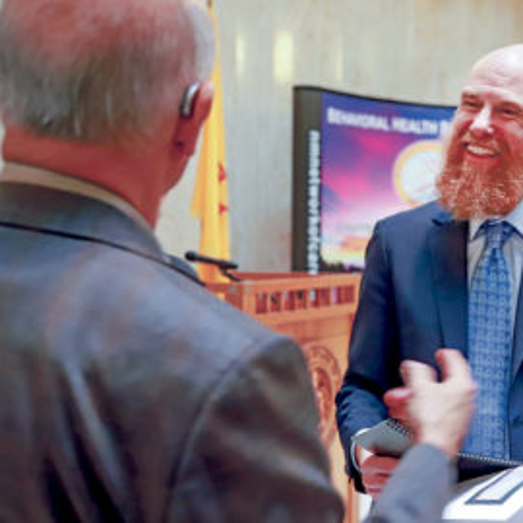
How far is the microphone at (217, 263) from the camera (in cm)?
283.6
